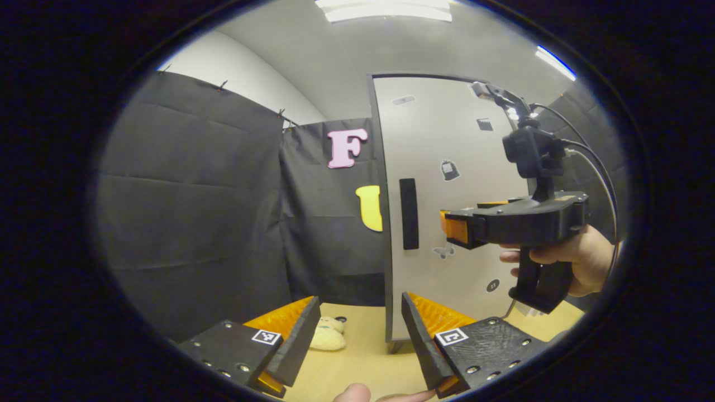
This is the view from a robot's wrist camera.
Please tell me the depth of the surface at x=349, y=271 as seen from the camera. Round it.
Close to 112 cm.
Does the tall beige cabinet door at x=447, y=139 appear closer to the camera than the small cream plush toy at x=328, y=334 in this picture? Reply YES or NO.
YES
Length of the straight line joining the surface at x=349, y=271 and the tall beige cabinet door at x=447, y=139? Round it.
It comes to 105 cm.
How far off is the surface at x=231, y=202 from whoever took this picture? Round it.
86 cm.
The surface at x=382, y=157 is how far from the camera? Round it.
The camera is 40 cm from the surface at x=382, y=157.
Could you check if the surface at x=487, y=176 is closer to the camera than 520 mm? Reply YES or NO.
YES
